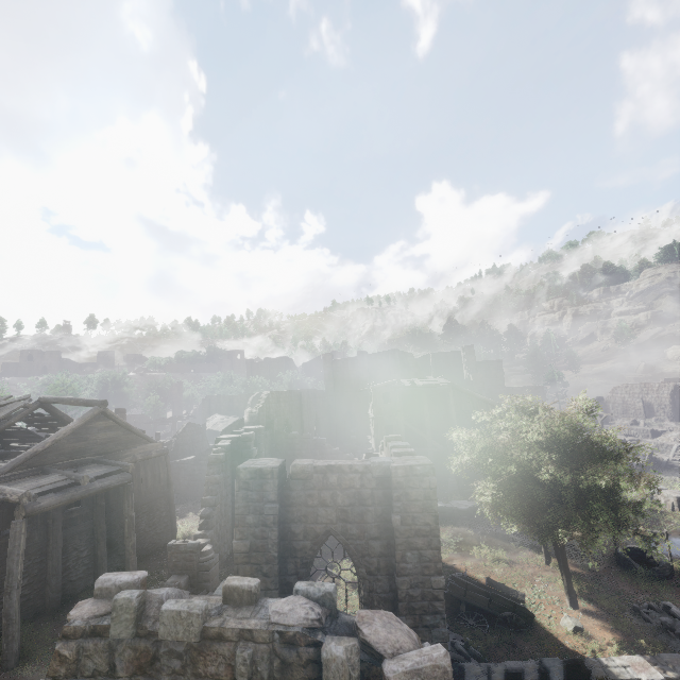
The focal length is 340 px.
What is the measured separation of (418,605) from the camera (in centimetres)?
952

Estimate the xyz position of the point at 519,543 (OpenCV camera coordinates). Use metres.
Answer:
(10.44, 11.87, 19.83)

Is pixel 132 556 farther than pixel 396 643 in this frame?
Yes

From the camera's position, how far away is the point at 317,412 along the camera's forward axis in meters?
41.7

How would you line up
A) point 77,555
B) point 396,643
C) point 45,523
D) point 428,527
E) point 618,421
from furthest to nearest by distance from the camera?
1. point 618,421
2. point 77,555
3. point 45,523
4. point 428,527
5. point 396,643

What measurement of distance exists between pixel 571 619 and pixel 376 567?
28.8ft

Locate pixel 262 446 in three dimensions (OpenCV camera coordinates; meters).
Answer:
(-5.64, 7.81, 24.88)

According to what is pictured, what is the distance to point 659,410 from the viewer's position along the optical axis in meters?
38.9

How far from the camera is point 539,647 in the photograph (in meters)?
11.7

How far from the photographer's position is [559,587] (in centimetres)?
1541

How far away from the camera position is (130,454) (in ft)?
62.5

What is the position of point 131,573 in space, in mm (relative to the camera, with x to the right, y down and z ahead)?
(-2929, 3272, 4770)

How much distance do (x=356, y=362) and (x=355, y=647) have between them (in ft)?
141

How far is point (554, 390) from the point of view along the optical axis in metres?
60.0

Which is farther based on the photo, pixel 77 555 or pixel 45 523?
pixel 77 555

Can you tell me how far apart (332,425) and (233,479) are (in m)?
26.8

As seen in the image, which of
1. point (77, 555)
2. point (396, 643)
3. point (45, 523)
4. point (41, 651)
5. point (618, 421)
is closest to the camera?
point (396, 643)

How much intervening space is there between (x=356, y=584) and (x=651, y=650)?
10.6 meters

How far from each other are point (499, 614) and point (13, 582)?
1724 cm

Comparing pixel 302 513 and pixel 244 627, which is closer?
pixel 244 627

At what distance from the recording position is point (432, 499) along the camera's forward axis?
9930 mm

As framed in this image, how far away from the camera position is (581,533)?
11383 mm

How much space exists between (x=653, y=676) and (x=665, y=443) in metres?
33.9
